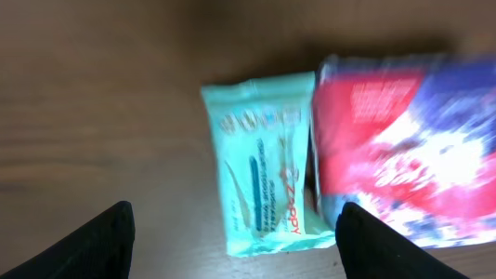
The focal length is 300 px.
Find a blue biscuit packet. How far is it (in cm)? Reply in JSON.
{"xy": [259, 108], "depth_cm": 20.9}
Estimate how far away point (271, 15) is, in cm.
24.3
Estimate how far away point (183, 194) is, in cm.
23.8
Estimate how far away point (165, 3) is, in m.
0.240
